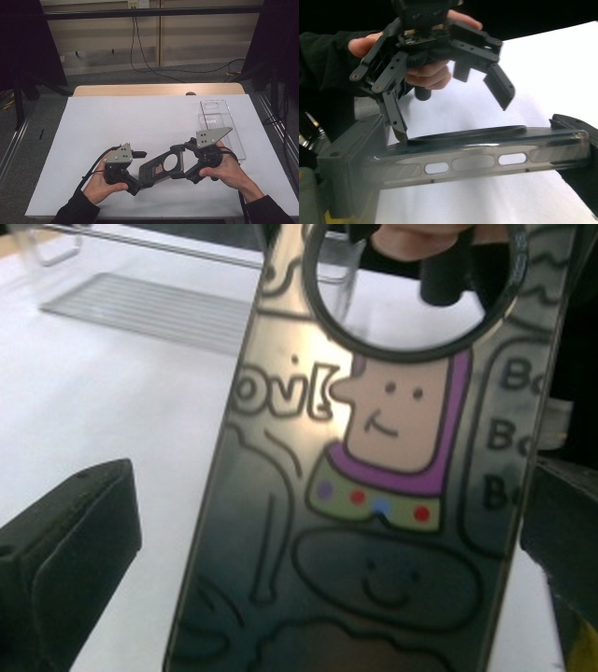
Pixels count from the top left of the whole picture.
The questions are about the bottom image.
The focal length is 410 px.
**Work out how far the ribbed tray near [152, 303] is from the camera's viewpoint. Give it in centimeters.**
Maybe 35.4 cm.

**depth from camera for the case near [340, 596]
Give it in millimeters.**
Roughly 103 mm from the viewpoint.

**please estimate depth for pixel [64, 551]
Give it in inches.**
It's roughly 2.3 in from the lens.

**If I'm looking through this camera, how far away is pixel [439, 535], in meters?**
Depth: 0.101 m.

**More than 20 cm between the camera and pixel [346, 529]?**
no

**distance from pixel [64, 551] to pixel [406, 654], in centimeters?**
It's about 8.2 cm.

